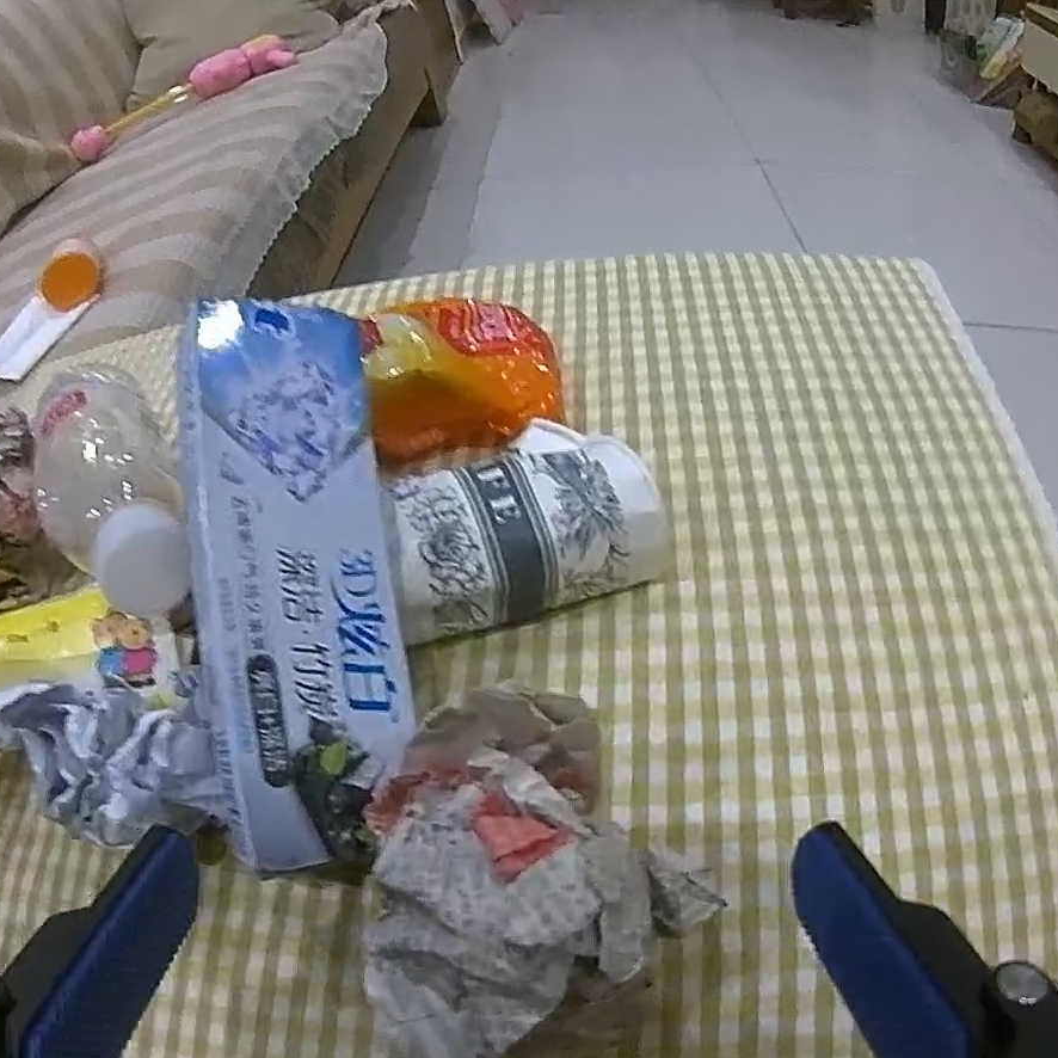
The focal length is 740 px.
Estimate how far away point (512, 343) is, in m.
0.274
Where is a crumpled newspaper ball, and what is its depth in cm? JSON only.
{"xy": [512, 911], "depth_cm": 12.7}
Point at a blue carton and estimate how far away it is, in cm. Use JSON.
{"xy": [291, 570], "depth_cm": 17.4}
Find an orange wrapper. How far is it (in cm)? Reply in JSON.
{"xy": [462, 376], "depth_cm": 25.3}
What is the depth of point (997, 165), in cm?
114.9
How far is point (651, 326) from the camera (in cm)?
30.1
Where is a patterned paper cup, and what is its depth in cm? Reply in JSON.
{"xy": [523, 542], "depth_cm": 20.8}
